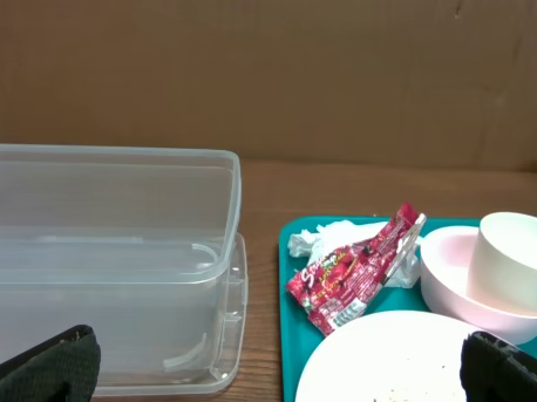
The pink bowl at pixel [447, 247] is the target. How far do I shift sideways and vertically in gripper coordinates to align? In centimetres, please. right: 15.6 centimetres and down: 11.7 centimetres
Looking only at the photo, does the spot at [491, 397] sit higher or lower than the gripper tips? lower
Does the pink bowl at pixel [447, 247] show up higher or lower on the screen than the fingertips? higher
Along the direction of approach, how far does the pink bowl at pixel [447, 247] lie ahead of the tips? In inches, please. 9.4 inches
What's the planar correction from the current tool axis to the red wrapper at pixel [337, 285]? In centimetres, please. right: 4.5 centimetres and down: 12.2 centimetres
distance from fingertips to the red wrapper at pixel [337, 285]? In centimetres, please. 22.8 centimetres
